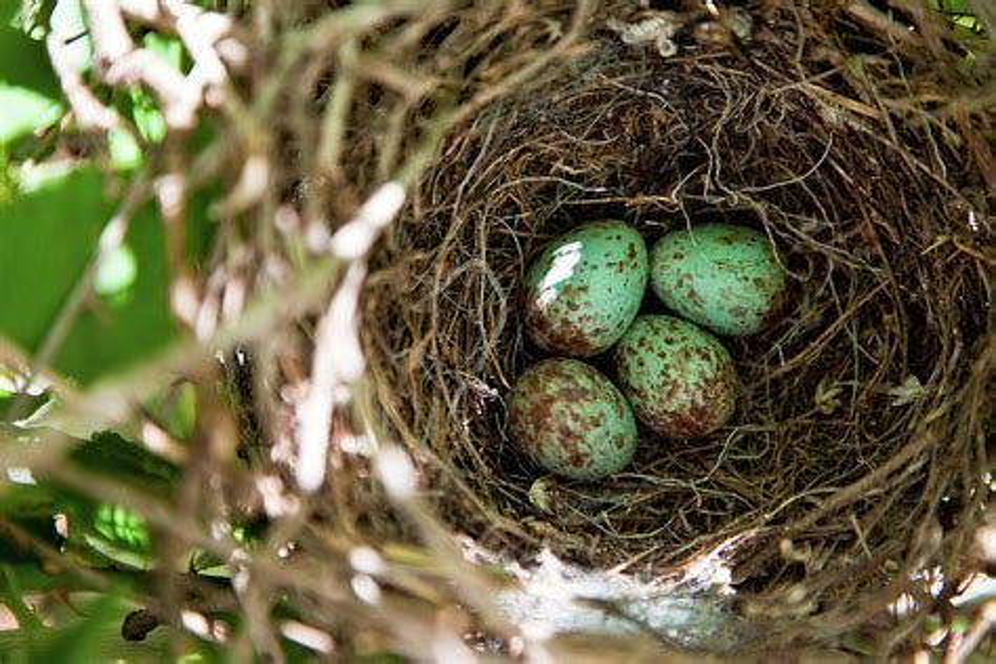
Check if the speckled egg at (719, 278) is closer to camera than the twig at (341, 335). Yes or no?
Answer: No
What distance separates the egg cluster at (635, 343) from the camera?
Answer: 40.3cm
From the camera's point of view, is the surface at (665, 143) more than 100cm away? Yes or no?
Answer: No
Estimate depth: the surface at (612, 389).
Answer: 39.8cm
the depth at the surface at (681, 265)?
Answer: 40.2cm
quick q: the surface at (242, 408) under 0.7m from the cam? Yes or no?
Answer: Yes
